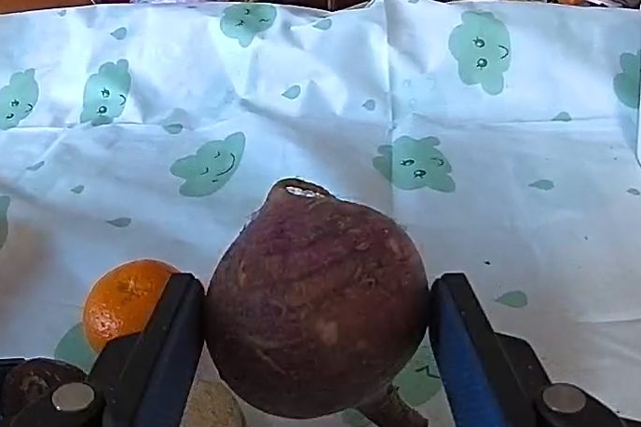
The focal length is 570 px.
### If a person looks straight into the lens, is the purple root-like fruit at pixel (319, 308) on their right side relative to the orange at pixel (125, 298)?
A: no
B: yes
A

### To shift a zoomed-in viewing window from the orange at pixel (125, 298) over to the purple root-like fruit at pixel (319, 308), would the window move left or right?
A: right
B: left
A

